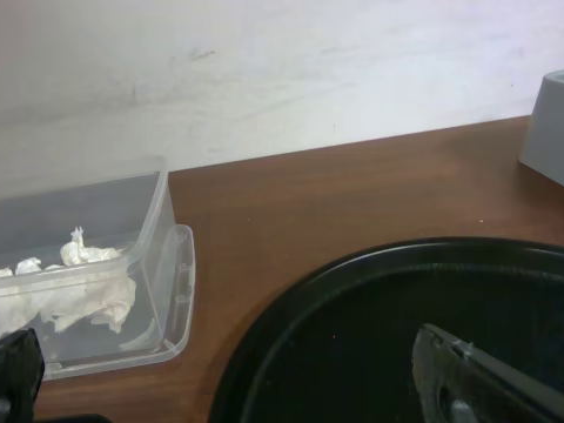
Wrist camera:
From the end effector fingertips to the black tray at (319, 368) it is 8.0 inches.
